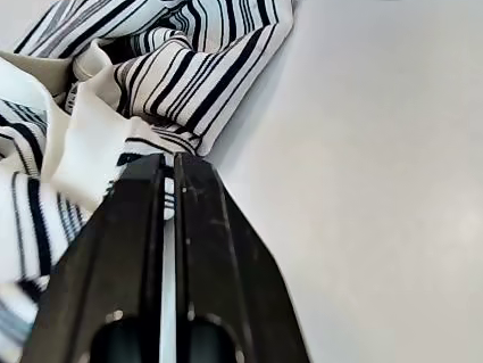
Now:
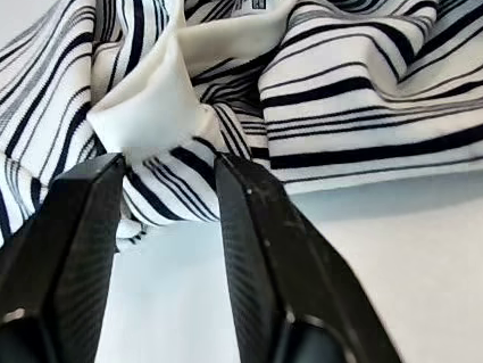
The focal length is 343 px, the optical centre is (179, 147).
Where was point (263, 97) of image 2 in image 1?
moved
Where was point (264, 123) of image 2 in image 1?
moved
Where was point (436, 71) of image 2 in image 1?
moved
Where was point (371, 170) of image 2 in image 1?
moved
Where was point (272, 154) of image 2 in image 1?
moved
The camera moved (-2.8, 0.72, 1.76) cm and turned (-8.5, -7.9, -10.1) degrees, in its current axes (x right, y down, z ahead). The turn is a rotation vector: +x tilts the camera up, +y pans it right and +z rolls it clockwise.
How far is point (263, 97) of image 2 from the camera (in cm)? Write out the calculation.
Match in image 1: it moved, so can't triangulate
Depth by eye ≈ 10.5 cm
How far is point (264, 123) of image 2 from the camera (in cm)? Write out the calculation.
Match in image 1: it moved, so can't triangulate
Depth by eye ≈ 10.8 cm
